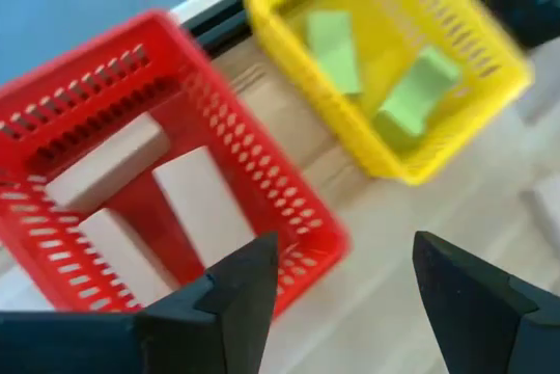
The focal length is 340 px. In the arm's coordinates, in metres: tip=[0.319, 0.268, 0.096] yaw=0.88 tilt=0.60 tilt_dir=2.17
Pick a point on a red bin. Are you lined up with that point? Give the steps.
Red bin: at (143, 187)
Spot straight below the gripper: (322, 255)
Offset right in the image ≈ -0.100 m
Offset up in the image ≈ 0.041 m
Image right, in the arm's axes = (cos(yaw), sin(yaw)) = (cos(0.88), sin(0.88)) = (0.637, 0.771)
Image up, in the arm's axes = (-sin(yaw), cos(yaw)) = (-0.771, 0.637)
Move = offset right × image right + offset up × image up = -0.100 × (0.637, 0.771) + 0.041 × (-0.771, 0.637) = (-0.095, -0.051) m
New position = tip + move = (0.319, 0.268) + (-0.095, -0.051) = (0.224, 0.217) m
Length of the move = √((-0.095)² + (-0.051)²) = 0.108 m
Lined up (within 0.02 m)? 0.108 ≥ 0.02, so no
